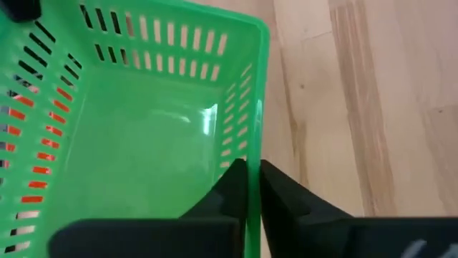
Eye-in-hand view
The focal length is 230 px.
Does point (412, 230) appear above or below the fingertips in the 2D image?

below

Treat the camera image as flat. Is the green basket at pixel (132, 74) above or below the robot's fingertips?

above

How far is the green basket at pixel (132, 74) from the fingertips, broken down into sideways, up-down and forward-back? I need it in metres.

left 0.086, then up 0.035, then forward 0.086

